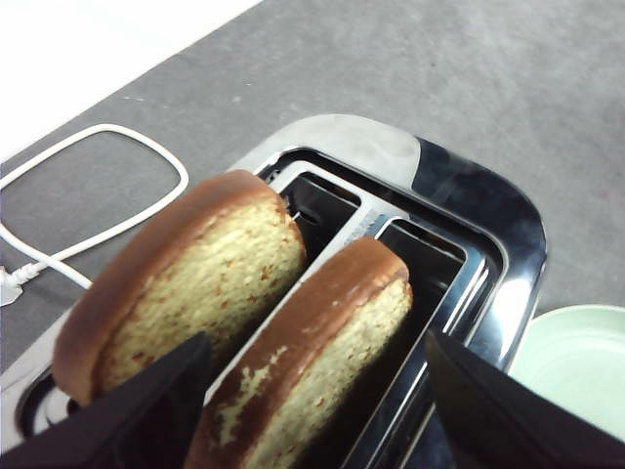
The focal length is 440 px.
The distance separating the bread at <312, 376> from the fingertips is 11 mm.
